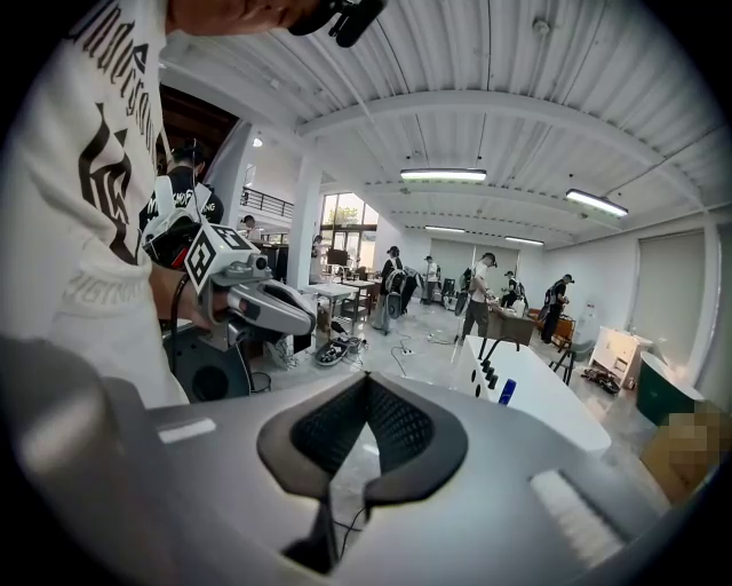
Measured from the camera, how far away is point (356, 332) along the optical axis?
2942 millimetres

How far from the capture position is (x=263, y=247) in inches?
75.91

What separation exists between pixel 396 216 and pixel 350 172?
2112 mm

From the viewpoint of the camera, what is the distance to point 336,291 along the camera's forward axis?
240.3 centimetres

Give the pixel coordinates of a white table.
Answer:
(549, 405)

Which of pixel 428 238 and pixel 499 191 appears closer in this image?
pixel 499 191

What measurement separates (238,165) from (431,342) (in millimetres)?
3693

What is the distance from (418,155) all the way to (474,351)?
2.655 meters

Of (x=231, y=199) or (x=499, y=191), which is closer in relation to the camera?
(x=231, y=199)

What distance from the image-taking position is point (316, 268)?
342.6 cm

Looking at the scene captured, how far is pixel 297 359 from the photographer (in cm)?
178.0

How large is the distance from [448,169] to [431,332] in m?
2.867

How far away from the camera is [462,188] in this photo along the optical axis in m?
2.625

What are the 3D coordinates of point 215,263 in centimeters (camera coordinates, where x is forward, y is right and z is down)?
(16.8, -18.6, -3.0)

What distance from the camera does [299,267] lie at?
2178 millimetres

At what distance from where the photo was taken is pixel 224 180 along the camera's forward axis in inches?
56.94

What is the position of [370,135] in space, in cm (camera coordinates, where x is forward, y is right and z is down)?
(182.2, 1.5, -200.9)

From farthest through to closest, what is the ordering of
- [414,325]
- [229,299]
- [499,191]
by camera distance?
1. [414,325]
2. [499,191]
3. [229,299]
